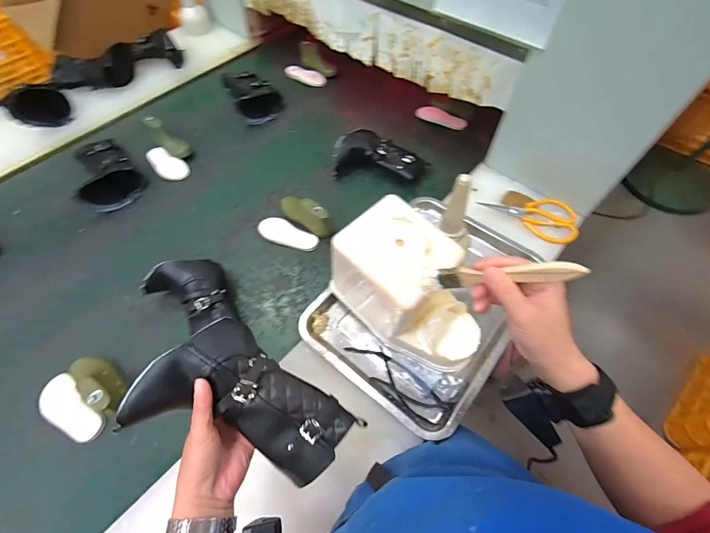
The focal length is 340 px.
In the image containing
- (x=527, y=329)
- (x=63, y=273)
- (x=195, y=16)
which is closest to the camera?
(x=527, y=329)

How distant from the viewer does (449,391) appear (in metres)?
0.532

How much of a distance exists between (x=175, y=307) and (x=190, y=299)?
6.0cm

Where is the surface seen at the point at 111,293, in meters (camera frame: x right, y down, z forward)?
(-0.494, 0.054, 0.694)

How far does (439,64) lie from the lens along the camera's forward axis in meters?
0.725

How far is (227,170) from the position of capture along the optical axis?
84.1 cm

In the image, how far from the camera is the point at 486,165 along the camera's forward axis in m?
0.780

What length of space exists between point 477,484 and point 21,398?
73.2cm

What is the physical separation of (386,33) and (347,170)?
311 millimetres

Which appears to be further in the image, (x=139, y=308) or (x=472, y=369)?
(x=139, y=308)

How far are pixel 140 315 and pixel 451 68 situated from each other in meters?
0.782

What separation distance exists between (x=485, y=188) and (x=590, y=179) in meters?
0.192

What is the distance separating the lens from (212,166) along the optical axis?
0.854 meters

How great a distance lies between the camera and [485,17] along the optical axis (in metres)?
0.589

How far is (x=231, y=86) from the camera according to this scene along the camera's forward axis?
39.11 inches

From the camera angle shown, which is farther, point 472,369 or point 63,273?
point 63,273

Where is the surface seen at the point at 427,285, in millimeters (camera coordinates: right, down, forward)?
(73, 19, 343)

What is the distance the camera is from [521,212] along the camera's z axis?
0.695 meters

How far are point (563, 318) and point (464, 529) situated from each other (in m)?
0.192

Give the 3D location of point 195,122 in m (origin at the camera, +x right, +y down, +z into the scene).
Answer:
(-0.432, -0.391, 0.925)

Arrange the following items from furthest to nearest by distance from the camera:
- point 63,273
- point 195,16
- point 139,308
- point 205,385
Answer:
point 195,16, point 63,273, point 139,308, point 205,385

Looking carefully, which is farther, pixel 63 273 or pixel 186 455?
pixel 63 273

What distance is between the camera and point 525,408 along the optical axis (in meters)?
0.335
